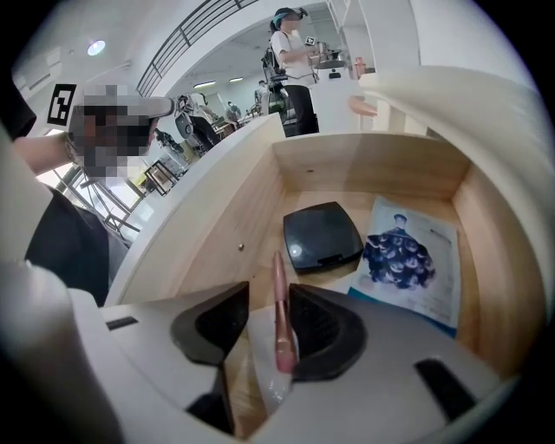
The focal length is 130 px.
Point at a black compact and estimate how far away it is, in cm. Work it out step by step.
Location: (323, 237)
Endpoints: (286, 248), (356, 228)
Apparent span = sqrt((356 - 286)^2 + (248 - 228)^2) = 73 px
True span ≈ 6.8 cm
Distance = focal length * true span / apparent span = 130 * 6.8 / 73 = 12.1 cm
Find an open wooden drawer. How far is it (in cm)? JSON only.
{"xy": [364, 166], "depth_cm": 12.2}
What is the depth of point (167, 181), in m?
2.582
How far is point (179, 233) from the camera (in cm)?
6.6
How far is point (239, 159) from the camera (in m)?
0.106
